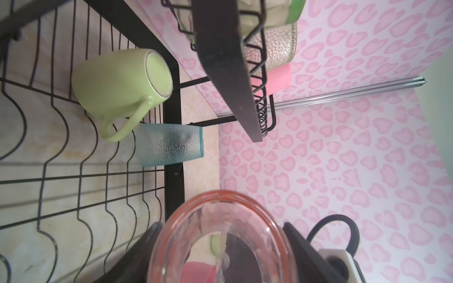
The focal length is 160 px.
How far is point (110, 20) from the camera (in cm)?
26.2
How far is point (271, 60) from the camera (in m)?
0.192
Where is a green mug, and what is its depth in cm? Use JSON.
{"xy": [121, 83], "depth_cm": 18.9}
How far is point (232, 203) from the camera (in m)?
0.082
